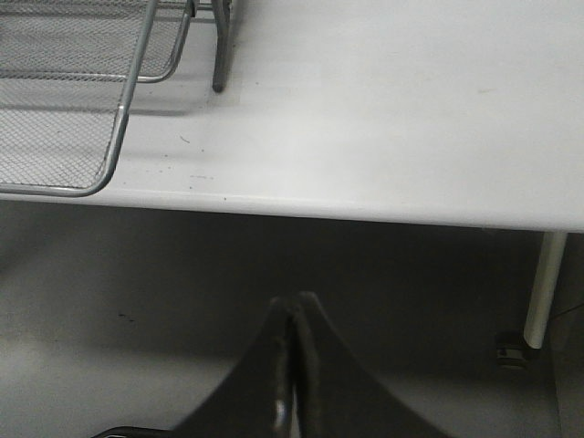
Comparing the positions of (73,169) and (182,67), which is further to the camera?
(182,67)

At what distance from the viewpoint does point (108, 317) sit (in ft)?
3.585

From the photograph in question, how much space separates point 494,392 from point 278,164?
0.824 meters

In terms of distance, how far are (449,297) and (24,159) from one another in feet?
2.987

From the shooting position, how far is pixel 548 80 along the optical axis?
40.7 centimetres

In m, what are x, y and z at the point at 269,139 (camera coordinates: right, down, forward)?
(-0.017, -0.062, 0.400)

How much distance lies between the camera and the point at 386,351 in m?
1.008

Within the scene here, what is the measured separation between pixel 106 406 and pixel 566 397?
94.8cm

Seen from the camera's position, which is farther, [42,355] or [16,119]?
[42,355]

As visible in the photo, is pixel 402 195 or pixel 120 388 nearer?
pixel 402 195

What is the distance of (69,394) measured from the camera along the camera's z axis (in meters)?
1.026

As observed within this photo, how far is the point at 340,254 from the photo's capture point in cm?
110.3

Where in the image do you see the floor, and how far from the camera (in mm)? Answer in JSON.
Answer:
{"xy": [137, 302], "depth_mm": 1101}

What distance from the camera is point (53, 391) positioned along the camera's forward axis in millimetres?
1032

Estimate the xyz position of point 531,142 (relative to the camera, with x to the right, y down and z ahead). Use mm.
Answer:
(204, -55, 381)

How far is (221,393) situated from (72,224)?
1261mm

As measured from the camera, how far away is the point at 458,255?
1.078 meters

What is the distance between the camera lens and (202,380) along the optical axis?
1.018 m
